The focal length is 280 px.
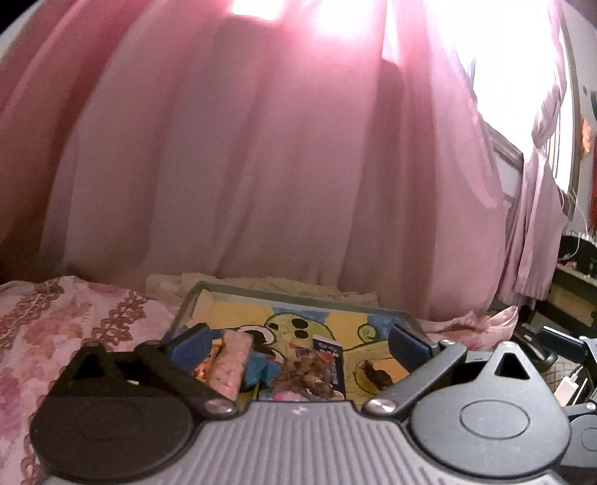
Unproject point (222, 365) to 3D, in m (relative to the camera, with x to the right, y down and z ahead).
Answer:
(-0.079, 0.109, 0.260)

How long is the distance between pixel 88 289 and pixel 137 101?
11.40 inches

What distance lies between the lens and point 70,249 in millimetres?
357

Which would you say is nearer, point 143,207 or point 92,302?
point 92,302

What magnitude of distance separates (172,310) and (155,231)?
182 millimetres

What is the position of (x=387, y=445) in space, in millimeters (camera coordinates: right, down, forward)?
(18, 39, 46)

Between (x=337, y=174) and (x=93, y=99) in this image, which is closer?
(x=93, y=99)

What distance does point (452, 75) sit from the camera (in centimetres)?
34.4

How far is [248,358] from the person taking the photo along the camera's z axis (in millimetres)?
285

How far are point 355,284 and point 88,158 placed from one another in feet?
1.824

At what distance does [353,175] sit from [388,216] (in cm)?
13.2

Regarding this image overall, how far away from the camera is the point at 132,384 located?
61 mm

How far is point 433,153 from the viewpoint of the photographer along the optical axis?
1.278ft

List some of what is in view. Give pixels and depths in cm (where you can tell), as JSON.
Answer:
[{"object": "red label", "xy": [375, 373], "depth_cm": 31.1}, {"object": "pink flowered bedspread", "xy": [56, 328]}, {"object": "dark blue packet", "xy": [332, 360]}, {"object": "pink bar", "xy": [233, 360], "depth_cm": 27.1}, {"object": "grey tray", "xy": [194, 299], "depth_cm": 37.7}]

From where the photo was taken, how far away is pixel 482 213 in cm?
39.0

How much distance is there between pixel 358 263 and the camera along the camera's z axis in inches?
22.35

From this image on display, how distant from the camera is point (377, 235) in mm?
555

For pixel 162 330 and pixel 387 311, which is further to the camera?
pixel 387 311
